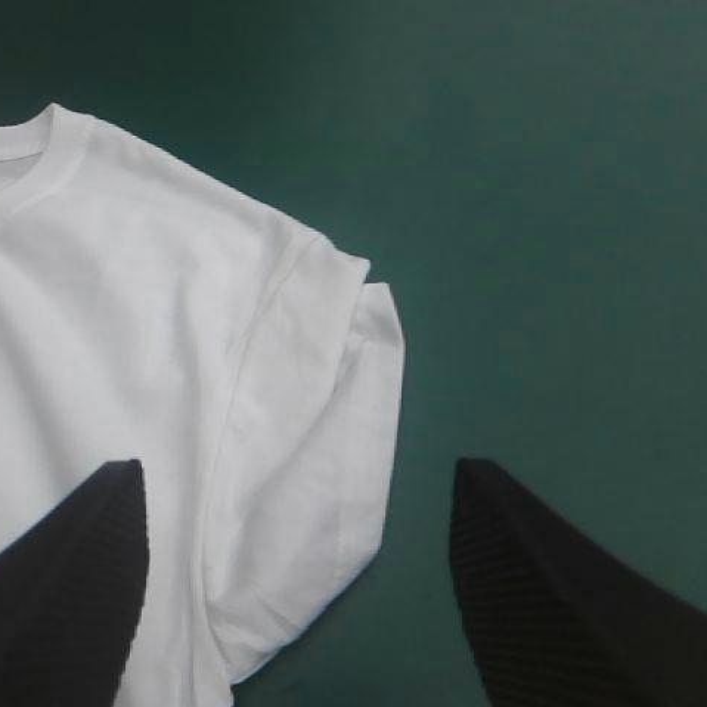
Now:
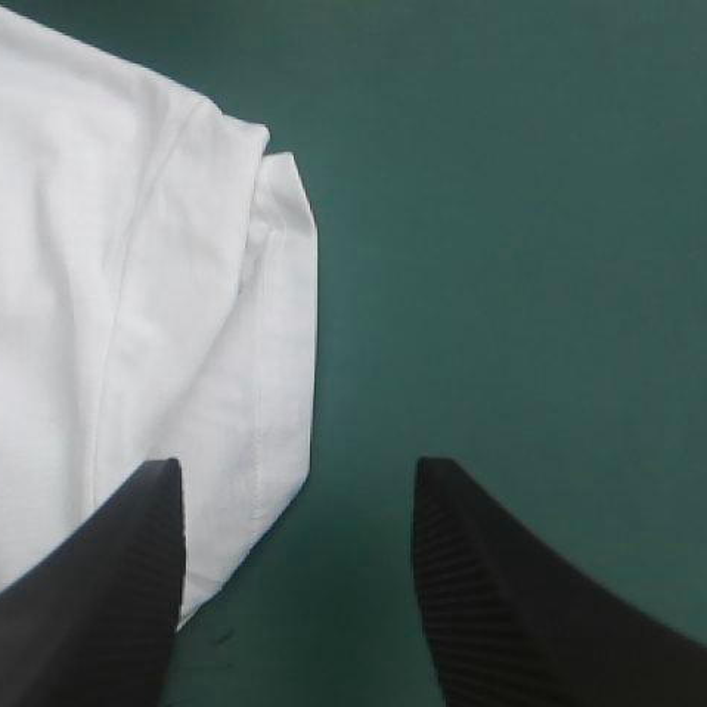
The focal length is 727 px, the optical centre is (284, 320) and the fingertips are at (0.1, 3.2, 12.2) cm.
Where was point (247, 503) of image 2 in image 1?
[330, 562]
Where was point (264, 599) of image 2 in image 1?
[336, 651]
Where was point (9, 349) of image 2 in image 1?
[143, 413]
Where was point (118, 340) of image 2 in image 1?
[233, 416]
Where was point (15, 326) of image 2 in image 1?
[150, 396]
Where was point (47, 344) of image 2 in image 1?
[176, 413]
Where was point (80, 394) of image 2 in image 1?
[199, 455]
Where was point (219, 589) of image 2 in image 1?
[298, 636]
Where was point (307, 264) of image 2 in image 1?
[394, 371]
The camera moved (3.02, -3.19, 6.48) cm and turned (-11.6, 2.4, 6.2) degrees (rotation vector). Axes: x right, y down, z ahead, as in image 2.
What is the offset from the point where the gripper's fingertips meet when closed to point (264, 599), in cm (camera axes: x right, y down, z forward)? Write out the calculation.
Same point in image 1: (336, 651)
Lens distortion: small
With the camera's turn undone = (336, 651) rotated by (11.6, -2.4, -6.2) degrees = (328, 481)
Shift in y = 481 - 599 = -118 px
Pixels from centre = 481 - 320 = 161 px
Depth = (focal length × move down - pixels from centre × move ahead) / shift = (727 × (-3.19) - 161 × 6.48) / (-118) = (-2319.13 - 1043.28) / (-118) = -3362.41 / (-118) = 28.5 cm
Right of the camera = (x - centre x) × depth / focal length = (264 - 284) × 28.5 / 727 = -0.8 cm
Down from the camera = (y - centre y) × depth / focal length = (599 - 320) × 28.5 / 727 = 10.9 cm
From the fingertips = (right, down, depth) - fingertips = (-0.8, 10.9, 28.5) - (0.1, 3.2, 12.2) = (-0.9, 7.7, 16.3) cm
Would the fingertips close on that exact spot? no
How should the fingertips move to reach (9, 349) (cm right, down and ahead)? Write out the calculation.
Same point in image 1: (143, 413)
Lens distortion: small
With the camera's turn undone = (143, 413) rotated by (11.6, -2.4, -6.2) degrees = (115, 282)
Shift in x = 115 - 9 = 106 px
Pixels from centre = 115 - 284 = -169 px
Depth = (focal length × move right - pixels from centre × move ahead) / shift = (727 × 3.02 - (-169) × 6.48) / 106 = (2195.54 - (-1095.12)) / 106 = 3290.66 / 106 = 31.0 cm
Right of the camera = (x - centre x) × depth / focal length = (9 - 284) × 31.0 / 727 = -11.7 cm
Down from the camera = (y - centre y) × depth / focal length = (349 - 320) × 31.0 / 727 = 1.2 cm
From the fingertips = (right, down, depth) - fingertips = (-11.7, 1.2, 31.0) - (0.1, 3.2, 12.2) = (-11.8, -2.0, 18.8) cm
Would the fingertips close on that exact spot? no
